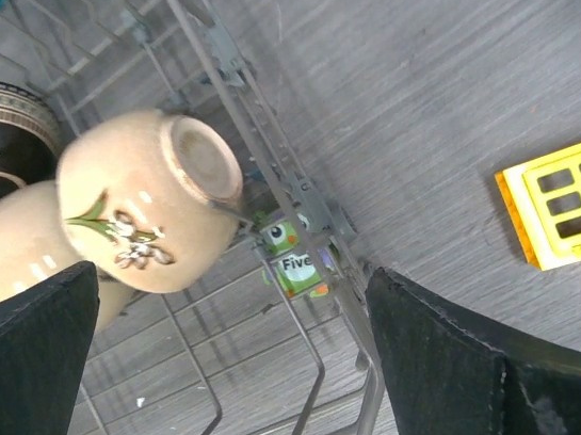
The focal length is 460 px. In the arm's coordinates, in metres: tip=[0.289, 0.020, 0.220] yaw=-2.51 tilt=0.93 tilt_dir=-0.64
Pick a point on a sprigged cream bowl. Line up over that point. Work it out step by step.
Sprigged cream bowl: at (146, 199)
Going straight down, the gripper lands at: (336, 244)
Gap right in the image ≈ -0.074 m
Gap up in the image ≈ 0.029 m
Image right, in the arm's axes = (cos(yaw), sin(yaw)) = (cos(-2.51), sin(-2.51)) = (-0.807, -0.590)
Image up, in the arm's axes = (-sin(yaw), cos(yaw)) = (0.590, -0.807)
Move = gap right × image right + gap up × image up = -0.074 × (-0.807, -0.590) + 0.029 × (0.590, -0.807) = (0.077, 0.020) m
Target = tip + move = (0.289, 0.020) + (0.077, 0.020) = (0.366, 0.040) m
Length of the move = √(0.077² + 0.020²) = 0.080 m
Lined up already (within 0.02 m)? 0.080 ≥ 0.02, so no
